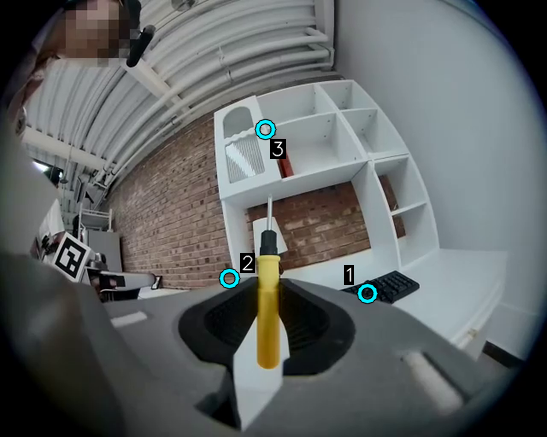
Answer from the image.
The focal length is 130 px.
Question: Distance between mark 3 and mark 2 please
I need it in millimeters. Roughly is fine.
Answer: 967 millimeters

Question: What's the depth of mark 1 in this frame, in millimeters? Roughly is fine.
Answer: 315 millimeters

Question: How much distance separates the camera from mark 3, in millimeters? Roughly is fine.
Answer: 578 millimeters

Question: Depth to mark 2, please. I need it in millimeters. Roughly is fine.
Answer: 853 millimeters

